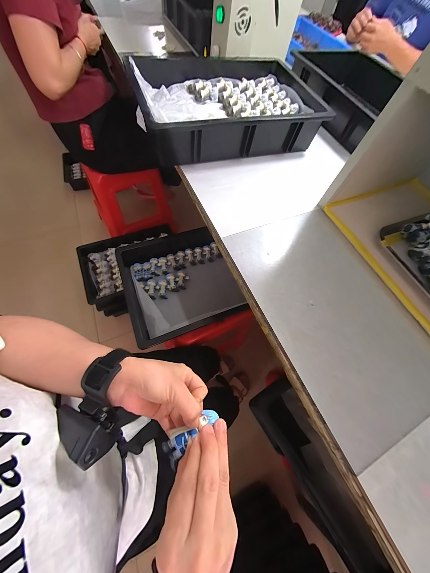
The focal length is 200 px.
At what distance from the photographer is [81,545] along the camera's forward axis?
6.53 inches

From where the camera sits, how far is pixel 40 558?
14.6 centimetres

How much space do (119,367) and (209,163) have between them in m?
0.484

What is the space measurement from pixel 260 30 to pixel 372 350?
0.897m

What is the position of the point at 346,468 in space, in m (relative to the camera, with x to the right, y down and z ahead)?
(0.170, 0.236, 0.258)

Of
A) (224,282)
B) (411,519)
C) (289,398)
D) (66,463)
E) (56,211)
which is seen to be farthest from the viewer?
(56,211)

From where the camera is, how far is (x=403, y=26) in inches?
35.14

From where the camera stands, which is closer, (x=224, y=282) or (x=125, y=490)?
(x=125, y=490)

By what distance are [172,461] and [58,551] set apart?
0.096m

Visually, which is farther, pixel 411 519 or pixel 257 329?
pixel 257 329

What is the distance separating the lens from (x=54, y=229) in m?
1.399

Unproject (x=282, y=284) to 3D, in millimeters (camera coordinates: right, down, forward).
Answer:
(124, -4, 364)

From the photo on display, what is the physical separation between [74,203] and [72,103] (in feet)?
3.117

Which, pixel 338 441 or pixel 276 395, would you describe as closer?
pixel 338 441

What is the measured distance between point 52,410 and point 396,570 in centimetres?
42.2

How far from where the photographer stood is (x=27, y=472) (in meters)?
0.162

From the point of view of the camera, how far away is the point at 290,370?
0.307 meters

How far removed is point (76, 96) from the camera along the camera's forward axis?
67.2cm

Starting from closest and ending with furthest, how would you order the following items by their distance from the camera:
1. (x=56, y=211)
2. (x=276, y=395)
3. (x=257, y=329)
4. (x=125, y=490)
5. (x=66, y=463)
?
(x=66, y=463), (x=125, y=490), (x=276, y=395), (x=257, y=329), (x=56, y=211)

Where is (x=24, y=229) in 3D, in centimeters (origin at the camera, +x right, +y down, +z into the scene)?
(-127.6, -38.6, 133.7)

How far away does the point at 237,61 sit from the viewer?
0.570m

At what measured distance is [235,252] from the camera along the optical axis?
15.05 inches

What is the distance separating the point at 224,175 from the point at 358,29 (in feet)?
3.556
